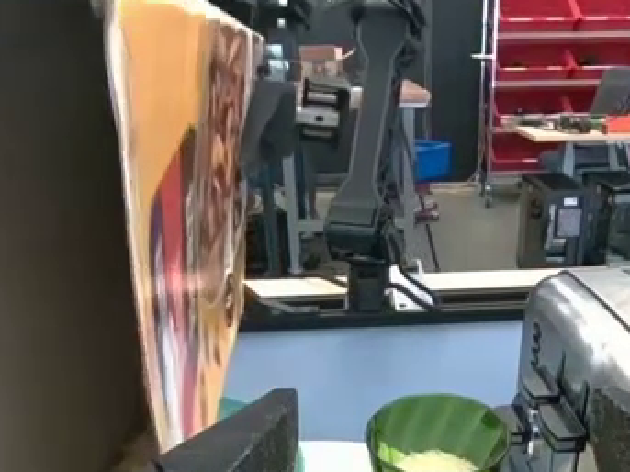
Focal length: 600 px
the cup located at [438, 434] vertical alignment error from the gripper's centerline, hand camera	16.6 cm down
forward distance from the gripper tips along the approach axis to the cup	25.3 cm
